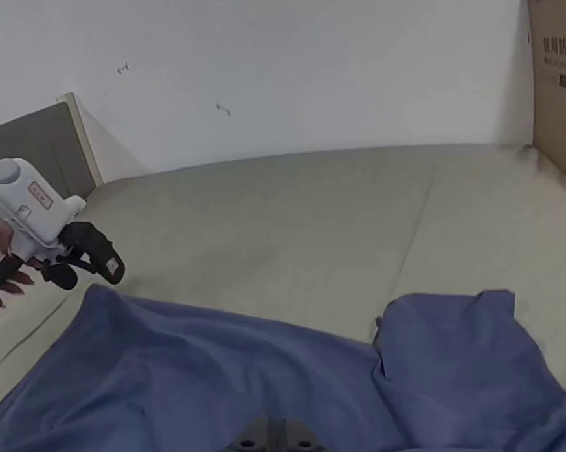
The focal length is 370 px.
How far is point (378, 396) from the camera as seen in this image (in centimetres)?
28.6

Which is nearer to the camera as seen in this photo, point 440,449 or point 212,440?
point 440,449

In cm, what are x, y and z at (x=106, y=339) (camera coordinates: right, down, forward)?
(-22.2, 13.8, 41.3)

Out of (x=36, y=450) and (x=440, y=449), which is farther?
(x=36, y=450)

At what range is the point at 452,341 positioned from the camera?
0.321 m

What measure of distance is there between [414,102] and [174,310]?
2.872ft

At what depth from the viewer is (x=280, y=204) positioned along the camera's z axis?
737 millimetres

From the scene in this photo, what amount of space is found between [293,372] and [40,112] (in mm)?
1247

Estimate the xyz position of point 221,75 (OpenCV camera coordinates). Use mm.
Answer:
(-187, -467, 1077)

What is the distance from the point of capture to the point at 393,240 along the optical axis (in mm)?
533

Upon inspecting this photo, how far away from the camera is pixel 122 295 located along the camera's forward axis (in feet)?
1.551

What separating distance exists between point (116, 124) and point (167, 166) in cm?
25.4

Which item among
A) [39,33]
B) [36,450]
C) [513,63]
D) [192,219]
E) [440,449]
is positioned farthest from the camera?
[39,33]

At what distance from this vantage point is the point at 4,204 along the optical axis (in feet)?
1.090

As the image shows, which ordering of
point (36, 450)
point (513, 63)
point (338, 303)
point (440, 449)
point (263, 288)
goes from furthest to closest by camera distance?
point (513, 63) > point (263, 288) > point (338, 303) > point (36, 450) > point (440, 449)

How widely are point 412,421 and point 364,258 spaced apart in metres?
0.271

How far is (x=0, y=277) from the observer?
322mm

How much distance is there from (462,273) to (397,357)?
0.178m

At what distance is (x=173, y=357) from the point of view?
1.202 ft

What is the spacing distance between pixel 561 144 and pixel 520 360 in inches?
27.85

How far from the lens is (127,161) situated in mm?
1298

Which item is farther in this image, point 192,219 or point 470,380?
point 192,219

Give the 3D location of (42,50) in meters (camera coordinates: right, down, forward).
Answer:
(-0.924, -0.719, 1.149)
